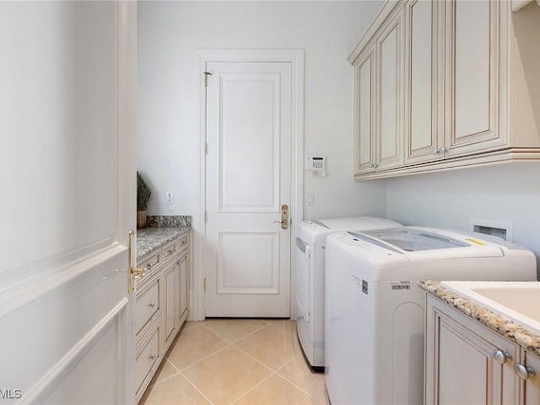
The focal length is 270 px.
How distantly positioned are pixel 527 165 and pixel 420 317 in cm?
83

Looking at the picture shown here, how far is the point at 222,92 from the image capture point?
251cm

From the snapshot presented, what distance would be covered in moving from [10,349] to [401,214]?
8.05ft

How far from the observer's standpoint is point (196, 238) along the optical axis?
8.24ft

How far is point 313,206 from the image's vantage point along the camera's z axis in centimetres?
256

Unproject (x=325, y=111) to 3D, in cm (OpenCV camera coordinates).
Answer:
(50, -84, 255)

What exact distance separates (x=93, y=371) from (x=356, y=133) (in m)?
2.47

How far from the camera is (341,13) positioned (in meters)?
2.51

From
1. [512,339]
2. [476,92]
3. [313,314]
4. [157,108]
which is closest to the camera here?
[512,339]

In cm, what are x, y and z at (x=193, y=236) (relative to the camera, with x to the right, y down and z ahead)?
(-72, 32, 252)

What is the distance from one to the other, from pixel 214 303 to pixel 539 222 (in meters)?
2.30

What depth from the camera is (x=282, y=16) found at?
250 centimetres

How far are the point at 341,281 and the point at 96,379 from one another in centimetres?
107

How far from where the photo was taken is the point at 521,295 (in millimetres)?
892

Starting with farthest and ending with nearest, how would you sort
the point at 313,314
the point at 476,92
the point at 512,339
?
the point at 313,314 → the point at 476,92 → the point at 512,339

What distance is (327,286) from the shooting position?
160 centimetres

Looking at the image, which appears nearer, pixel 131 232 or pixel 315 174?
pixel 131 232

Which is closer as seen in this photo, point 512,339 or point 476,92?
point 512,339

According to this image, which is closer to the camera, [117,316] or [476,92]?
[117,316]

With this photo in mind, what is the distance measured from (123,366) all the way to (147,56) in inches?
102

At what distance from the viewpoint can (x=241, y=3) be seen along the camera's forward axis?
2.48 metres

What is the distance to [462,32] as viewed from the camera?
3.94ft

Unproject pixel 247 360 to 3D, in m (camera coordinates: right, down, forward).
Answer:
(-0.17, 1.12, 1.92)
